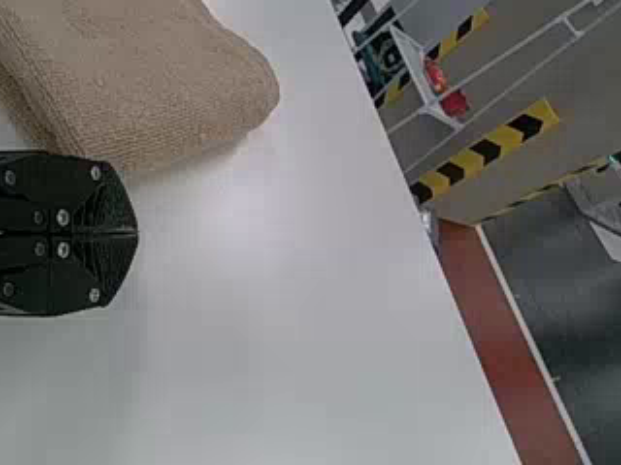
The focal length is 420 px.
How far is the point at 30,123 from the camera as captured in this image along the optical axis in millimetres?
207

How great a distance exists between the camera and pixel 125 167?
0.726 ft

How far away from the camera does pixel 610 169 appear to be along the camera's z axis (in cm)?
596.7

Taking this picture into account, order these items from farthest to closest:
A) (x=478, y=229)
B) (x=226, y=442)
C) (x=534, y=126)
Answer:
(x=478, y=229) → (x=534, y=126) → (x=226, y=442)

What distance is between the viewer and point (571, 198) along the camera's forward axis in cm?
583.7

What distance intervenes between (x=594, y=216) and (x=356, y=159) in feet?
22.386

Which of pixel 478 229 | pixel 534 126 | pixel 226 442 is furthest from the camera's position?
pixel 478 229

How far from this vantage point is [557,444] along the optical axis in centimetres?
230.5

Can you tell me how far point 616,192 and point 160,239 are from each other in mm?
7039

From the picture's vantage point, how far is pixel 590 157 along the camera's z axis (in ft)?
7.502

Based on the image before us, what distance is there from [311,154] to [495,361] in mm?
2250

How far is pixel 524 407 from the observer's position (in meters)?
2.259

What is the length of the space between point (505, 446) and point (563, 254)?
4.421 m

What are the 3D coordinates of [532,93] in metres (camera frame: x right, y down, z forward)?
(0.956, -0.602, 1.889)

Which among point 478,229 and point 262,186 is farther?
point 478,229

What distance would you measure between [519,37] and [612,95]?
1.522 feet

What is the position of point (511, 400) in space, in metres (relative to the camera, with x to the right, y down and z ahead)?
(1.008, 0.849, 2.205)

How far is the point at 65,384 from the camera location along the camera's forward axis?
6.75 inches

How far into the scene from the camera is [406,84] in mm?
2382

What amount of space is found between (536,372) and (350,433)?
106.57 inches

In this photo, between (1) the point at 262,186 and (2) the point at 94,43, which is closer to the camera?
(2) the point at 94,43

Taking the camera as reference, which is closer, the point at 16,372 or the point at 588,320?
the point at 16,372

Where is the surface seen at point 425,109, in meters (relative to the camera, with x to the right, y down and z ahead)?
(0.488, -0.528, 1.838)
